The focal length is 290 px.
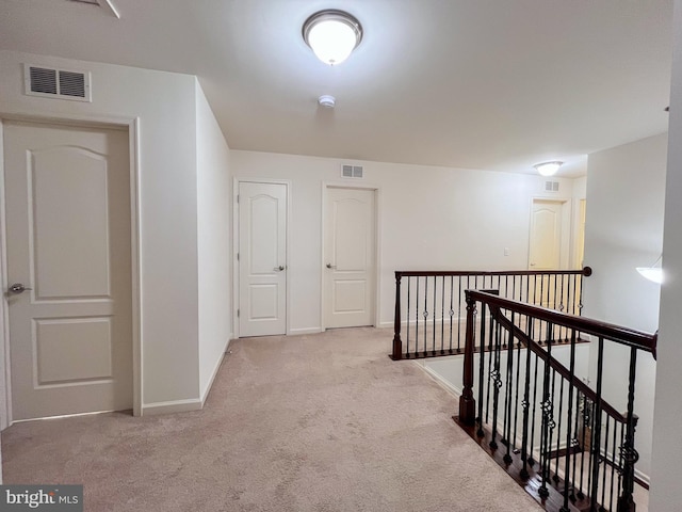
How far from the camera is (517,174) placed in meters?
4.82

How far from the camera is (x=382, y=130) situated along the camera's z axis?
3.10 meters

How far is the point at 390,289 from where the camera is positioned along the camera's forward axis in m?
4.35

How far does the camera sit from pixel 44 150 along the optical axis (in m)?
2.04

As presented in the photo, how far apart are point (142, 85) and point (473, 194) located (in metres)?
4.37

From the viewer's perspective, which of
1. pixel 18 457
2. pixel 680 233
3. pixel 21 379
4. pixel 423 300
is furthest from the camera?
pixel 423 300

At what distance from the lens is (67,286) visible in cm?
210

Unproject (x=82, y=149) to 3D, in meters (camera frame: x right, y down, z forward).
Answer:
(-1.84, -0.75, 2.09)

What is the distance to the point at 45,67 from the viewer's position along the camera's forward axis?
6.29 ft

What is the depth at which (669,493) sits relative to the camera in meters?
0.86

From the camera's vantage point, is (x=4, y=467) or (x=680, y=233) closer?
(x=680, y=233)

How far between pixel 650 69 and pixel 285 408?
352 centimetres

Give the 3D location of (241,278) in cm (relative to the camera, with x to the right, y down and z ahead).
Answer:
(-130, 30, 385)

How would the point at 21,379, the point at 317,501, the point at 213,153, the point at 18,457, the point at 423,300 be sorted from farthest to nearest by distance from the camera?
the point at 423,300
the point at 213,153
the point at 21,379
the point at 18,457
the point at 317,501

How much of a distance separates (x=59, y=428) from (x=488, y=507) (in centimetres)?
268

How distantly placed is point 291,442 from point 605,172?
15.4ft

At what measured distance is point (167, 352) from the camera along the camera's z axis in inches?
85.2

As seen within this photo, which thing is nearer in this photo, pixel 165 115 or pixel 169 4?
pixel 169 4

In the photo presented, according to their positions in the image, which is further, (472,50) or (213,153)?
(213,153)

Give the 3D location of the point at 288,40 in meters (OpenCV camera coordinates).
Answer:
(-0.31, -1.27, 1.74)

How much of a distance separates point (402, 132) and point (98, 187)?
2.74 meters

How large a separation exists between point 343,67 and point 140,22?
119cm

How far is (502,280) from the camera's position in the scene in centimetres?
475
